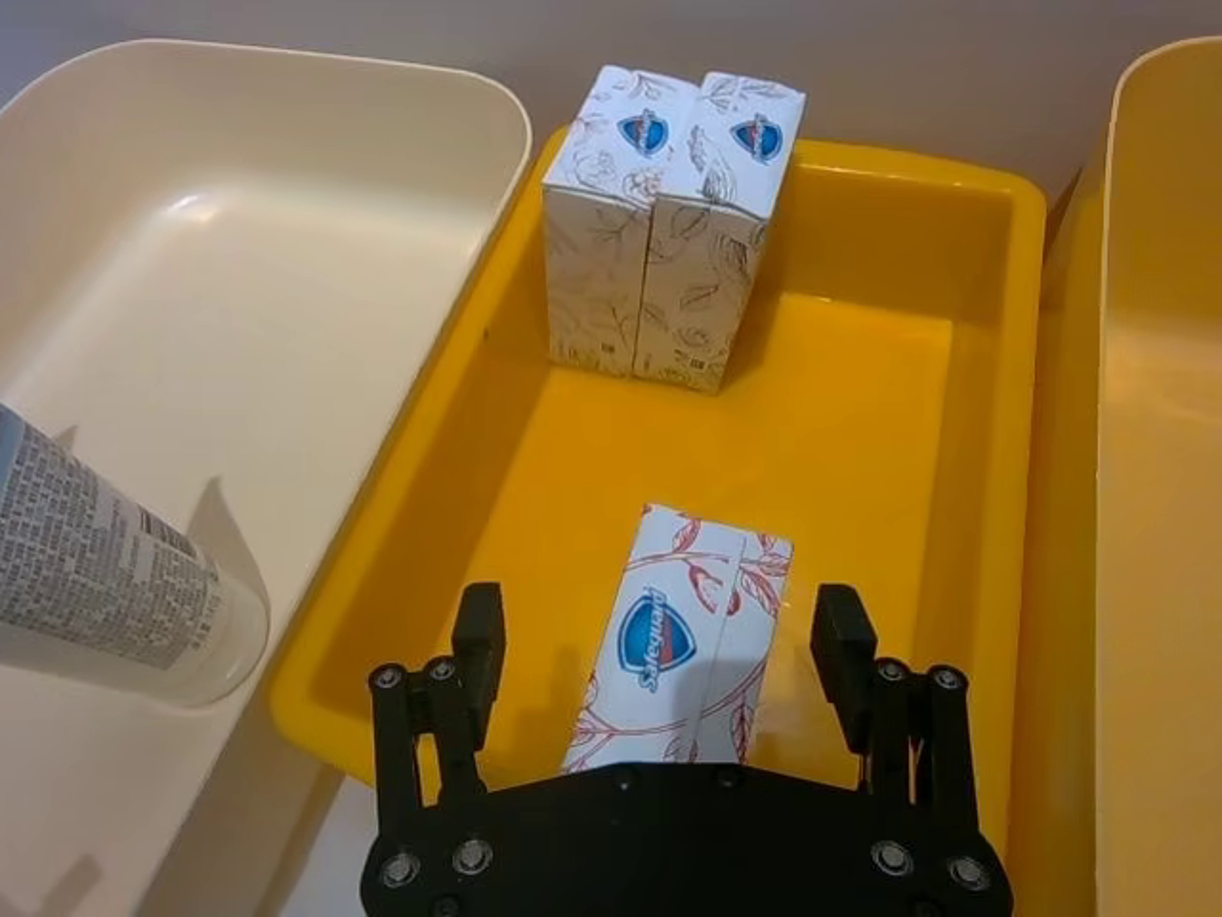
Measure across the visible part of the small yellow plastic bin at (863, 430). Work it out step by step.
Physical size ~ 18.0 cm
Edges: (389, 440), (1023, 505)
Apparent size = sqrt((1023 - 389)**2 + (505 - 440)**2) = 637 px
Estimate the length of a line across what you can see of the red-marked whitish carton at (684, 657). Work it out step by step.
Physical size ~ 3.4 cm
Edges: (603, 635), (762, 679)
Apparent size = sqrt((762 - 603)**2 + (679 - 635)**2) = 165 px
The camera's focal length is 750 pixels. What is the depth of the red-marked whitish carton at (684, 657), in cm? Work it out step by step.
Depth = focal length * physical size / apparent size = 750 * 3.4 / 165 = 15.5 cm
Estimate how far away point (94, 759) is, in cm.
26.3
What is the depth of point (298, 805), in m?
0.23
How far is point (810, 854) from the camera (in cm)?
10.5
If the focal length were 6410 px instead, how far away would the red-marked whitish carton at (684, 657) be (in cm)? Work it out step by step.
Depth = focal length * physical size / apparent size = 6410 * 3.4 / 165 = 132.1 cm
